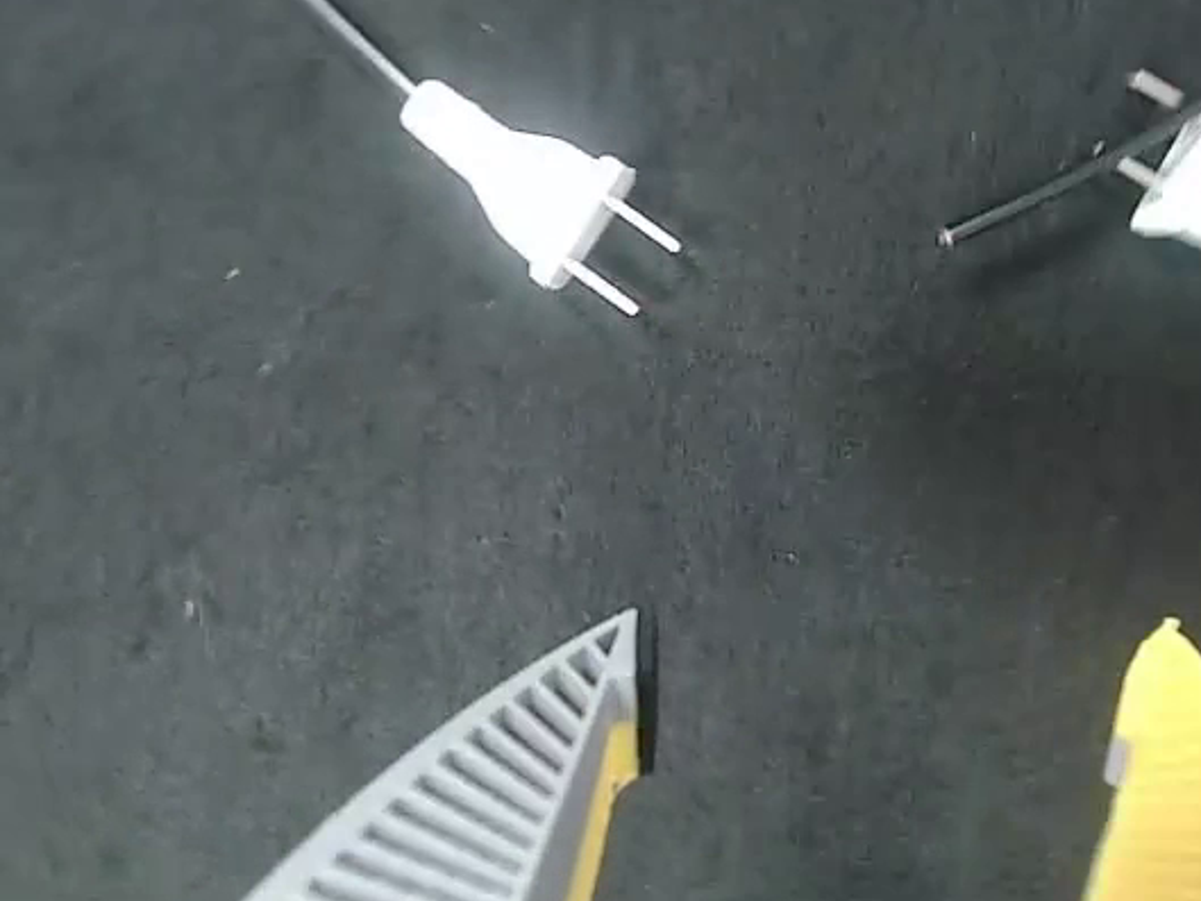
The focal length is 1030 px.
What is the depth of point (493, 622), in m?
0.194
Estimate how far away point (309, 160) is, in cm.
18.2
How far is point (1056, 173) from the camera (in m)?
0.176
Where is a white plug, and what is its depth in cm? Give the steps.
Location: (541, 189)
Edge pixels: (512, 245), (558, 139)
Size in the image = sqrt((558 - 512)^2 + (245 - 139)^2) = 116 px
Actual size: about 1.9 cm
Distance = focal length * actual size / size in the image = 1030 * 1.9 / 116 = 16.9 cm
